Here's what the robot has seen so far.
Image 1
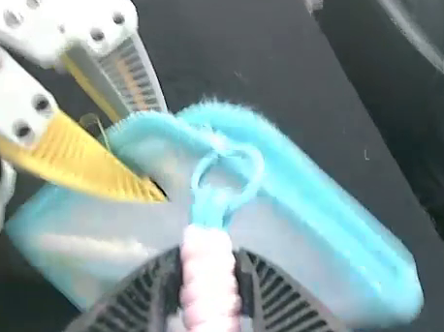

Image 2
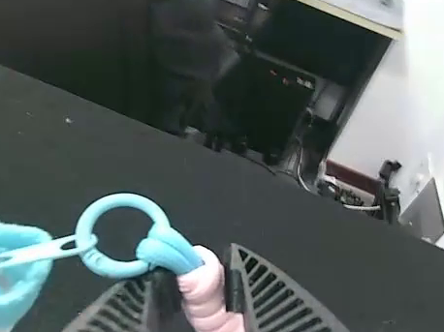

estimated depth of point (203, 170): 46.6 centimeters
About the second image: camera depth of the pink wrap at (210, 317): 12.2 centimeters
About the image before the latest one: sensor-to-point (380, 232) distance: 48.4 centimeters
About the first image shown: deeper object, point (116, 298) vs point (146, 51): point (146, 51)
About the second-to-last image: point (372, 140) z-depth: 56.4 centimeters
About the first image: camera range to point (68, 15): 14.9 centimeters
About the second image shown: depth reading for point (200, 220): 41.1 centimeters
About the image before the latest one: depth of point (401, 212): 51.7 centimeters
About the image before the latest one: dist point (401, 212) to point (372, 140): 10.2 centimeters
